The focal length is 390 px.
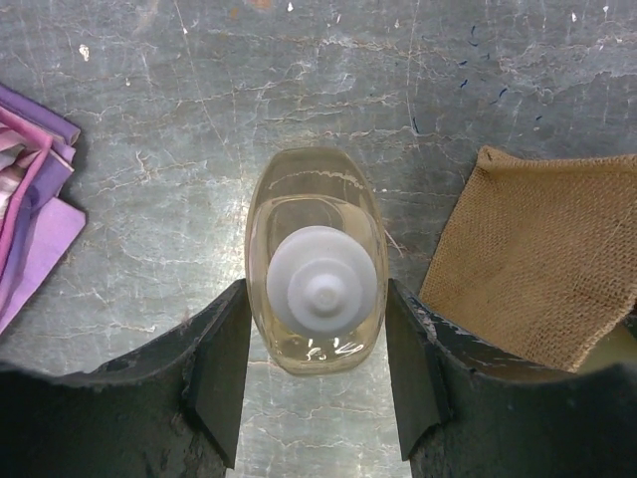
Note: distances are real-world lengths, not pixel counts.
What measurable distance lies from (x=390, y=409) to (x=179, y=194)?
0.232 metres

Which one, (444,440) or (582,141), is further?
(582,141)

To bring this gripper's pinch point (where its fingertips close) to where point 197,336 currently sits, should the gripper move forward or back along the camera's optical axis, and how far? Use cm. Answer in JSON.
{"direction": "back", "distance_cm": 5.5}

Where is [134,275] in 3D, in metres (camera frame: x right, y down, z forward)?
(-0.143, 0.028, 0.290)

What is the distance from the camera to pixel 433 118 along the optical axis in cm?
27.0

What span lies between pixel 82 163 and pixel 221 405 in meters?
0.248

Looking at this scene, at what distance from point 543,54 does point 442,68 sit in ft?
0.229

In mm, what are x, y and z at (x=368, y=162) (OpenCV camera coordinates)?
(31, -53, 275)

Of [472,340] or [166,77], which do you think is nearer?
[472,340]

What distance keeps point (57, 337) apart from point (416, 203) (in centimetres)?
29.3

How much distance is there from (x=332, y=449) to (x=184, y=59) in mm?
316

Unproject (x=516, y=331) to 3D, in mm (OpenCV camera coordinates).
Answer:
(91, 44, 183)

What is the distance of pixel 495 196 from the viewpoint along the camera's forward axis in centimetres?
25.2

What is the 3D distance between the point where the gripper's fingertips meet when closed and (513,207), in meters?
0.149

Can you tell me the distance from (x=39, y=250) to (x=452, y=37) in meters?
0.324

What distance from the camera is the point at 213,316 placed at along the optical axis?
10.8cm

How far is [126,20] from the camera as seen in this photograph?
260mm

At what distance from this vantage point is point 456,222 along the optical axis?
0.276 m

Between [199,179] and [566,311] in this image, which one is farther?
[199,179]

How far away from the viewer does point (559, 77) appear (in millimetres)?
265

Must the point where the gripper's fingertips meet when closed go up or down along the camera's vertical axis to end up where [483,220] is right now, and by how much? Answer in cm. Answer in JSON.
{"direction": "up", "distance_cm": 3.1}

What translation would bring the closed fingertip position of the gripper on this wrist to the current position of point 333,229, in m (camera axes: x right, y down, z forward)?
(0.005, -0.022, -0.032)

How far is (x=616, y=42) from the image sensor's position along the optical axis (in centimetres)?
26.1

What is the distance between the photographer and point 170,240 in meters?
0.285

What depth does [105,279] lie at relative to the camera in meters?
0.291

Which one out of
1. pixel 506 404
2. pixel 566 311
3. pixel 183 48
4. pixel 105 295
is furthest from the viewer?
pixel 105 295

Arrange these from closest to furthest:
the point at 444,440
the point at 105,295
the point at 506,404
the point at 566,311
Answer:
the point at 506,404, the point at 444,440, the point at 566,311, the point at 105,295
